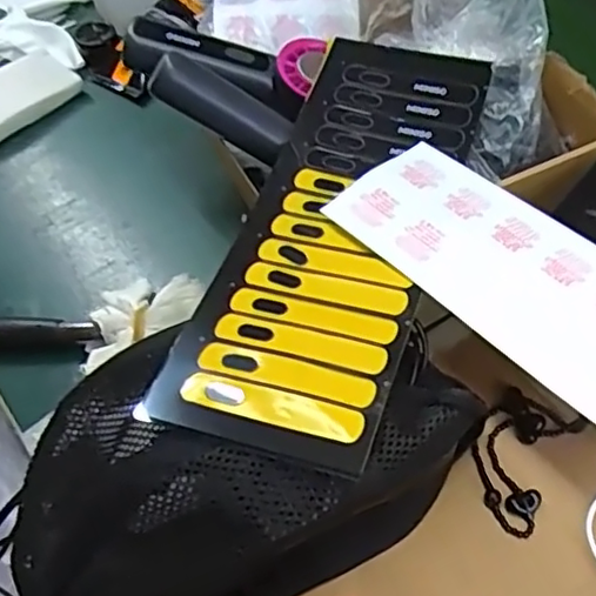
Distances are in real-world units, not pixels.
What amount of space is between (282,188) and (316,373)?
135 millimetres

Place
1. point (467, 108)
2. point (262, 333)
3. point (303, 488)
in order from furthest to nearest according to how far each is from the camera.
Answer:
point (467, 108)
point (262, 333)
point (303, 488)

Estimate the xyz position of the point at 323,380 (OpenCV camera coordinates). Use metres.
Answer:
(0.014, 0.041, 0.349)

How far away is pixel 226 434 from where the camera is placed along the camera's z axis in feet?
1.107

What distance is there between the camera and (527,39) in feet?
1.500

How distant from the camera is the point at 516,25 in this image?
474 millimetres

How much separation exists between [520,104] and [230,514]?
0.305 meters

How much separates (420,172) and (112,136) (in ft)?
0.902

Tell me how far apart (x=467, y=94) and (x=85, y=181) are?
0.979 ft

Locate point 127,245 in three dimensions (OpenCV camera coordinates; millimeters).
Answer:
(-122, -38, 530)

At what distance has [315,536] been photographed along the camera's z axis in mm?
333

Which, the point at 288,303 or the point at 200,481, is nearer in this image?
the point at 200,481

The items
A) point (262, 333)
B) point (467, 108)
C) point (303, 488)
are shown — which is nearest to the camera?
point (303, 488)

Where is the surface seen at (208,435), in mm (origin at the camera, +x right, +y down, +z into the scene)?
(-41, 65, 336)

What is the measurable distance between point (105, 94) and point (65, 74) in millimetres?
46

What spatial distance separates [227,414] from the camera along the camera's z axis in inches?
13.53

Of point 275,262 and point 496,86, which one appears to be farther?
point 496,86

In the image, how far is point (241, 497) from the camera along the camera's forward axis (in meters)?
0.331

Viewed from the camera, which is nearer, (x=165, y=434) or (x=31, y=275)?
(x=165, y=434)

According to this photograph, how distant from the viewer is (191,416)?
345 mm

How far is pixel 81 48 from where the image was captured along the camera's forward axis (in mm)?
641

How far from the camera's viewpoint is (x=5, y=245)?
541 mm

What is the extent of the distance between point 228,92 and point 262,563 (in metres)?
0.280
